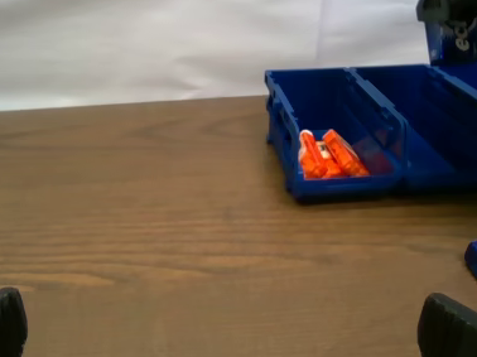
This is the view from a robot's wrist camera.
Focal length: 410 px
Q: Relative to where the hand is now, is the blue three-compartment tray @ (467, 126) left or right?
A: Right.
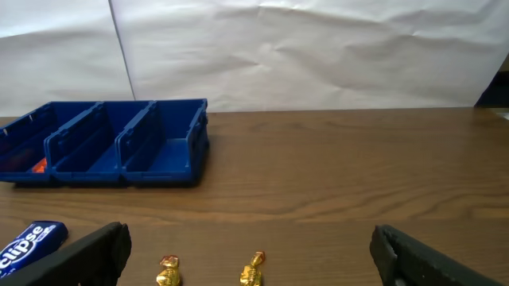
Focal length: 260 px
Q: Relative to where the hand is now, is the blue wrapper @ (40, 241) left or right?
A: Left.
